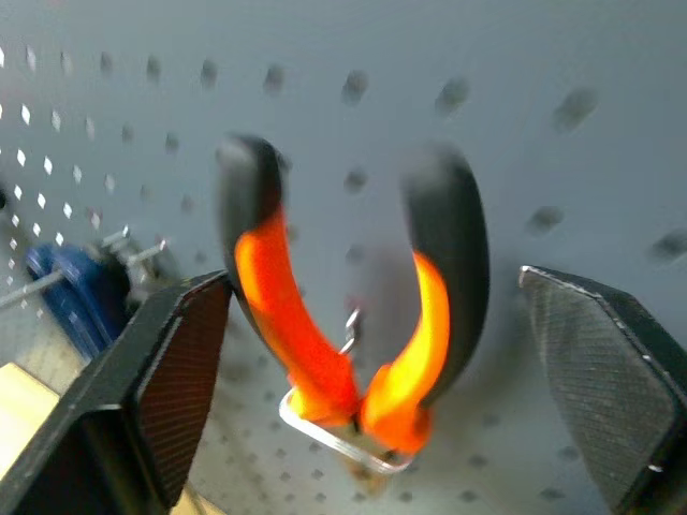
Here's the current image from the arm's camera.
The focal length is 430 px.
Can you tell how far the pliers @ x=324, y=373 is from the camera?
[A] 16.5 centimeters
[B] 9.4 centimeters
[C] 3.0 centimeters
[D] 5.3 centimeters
B
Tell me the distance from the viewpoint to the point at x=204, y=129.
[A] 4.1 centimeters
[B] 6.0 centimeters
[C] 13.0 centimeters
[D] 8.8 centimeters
C
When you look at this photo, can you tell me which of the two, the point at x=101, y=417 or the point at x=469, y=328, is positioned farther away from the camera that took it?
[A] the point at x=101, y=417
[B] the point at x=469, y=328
B
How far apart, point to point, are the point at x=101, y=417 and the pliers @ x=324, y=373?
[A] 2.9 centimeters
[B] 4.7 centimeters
B
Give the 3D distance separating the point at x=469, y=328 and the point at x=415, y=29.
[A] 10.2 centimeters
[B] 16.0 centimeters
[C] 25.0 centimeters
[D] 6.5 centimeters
D
